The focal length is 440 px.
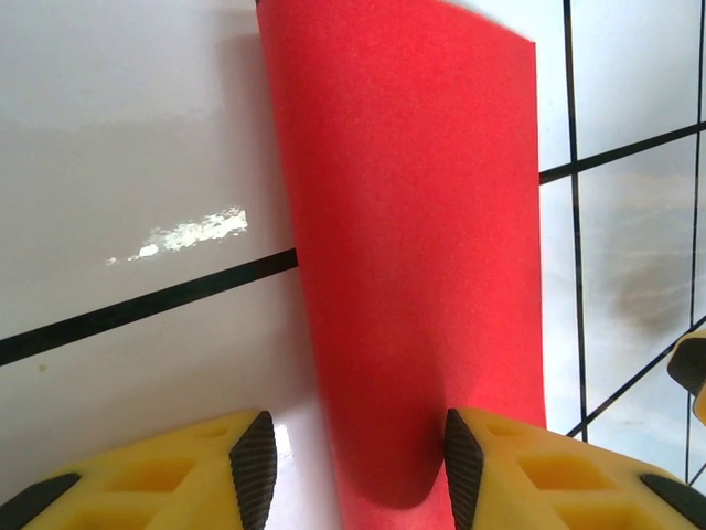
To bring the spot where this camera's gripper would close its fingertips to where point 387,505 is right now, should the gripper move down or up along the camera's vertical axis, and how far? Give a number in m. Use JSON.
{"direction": "down", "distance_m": 0.019}

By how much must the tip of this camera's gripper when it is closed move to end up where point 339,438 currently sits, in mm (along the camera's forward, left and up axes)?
(2, 4, -3)

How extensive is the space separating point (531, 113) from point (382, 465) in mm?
95

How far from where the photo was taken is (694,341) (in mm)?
151

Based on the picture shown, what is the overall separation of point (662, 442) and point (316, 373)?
0.701 feet

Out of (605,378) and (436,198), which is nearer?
(436,198)

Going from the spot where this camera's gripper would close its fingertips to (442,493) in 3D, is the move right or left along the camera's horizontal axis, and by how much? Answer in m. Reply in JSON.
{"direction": "right", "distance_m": 0.020}

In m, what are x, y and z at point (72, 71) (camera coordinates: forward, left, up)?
(0.066, 0.043, 0.030)

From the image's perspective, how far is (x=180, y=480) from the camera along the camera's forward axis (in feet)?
0.23

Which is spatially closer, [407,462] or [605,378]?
[407,462]

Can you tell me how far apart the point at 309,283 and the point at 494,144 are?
0.06 m

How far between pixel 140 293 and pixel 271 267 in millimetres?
25

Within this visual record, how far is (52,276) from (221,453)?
0.04 meters

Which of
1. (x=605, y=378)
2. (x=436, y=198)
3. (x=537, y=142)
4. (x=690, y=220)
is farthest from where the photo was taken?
(x=690, y=220)

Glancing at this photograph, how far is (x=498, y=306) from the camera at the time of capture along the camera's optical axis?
0.372 feet

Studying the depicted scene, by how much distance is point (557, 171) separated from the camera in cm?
13.9

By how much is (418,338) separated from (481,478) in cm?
3.0

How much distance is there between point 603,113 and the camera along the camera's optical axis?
0.490 feet

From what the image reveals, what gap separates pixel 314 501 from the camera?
10.3cm

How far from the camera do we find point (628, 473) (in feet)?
0.21

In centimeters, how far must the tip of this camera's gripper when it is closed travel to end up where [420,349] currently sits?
2.1

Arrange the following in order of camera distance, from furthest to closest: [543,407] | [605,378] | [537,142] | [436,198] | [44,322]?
[605,378] → [543,407] → [537,142] → [436,198] → [44,322]

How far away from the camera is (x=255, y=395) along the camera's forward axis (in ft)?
0.30

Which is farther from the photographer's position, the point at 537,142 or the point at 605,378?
the point at 605,378

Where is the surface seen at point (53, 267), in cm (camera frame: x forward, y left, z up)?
(6.8, 4.7, 0.0)

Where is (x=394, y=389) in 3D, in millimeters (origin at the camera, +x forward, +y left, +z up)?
(90, -9, -25)

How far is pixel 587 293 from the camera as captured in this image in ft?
0.52
